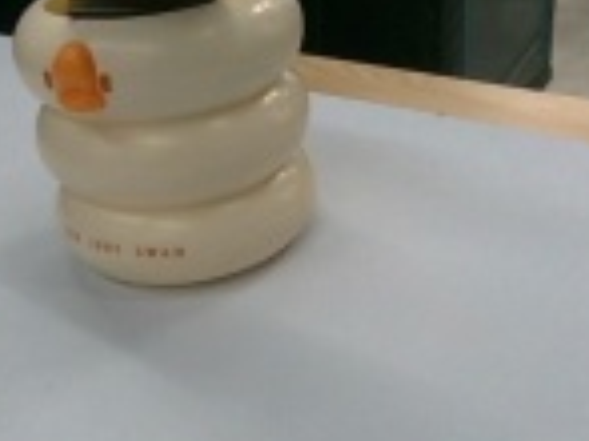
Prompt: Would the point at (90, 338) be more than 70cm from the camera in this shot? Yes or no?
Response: No.

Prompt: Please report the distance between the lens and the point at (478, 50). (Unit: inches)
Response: 75.9in.

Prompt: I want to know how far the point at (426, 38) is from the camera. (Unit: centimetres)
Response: 167.9cm.

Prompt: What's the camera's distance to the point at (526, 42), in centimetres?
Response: 216.0cm.

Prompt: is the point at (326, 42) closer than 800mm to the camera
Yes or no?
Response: No.

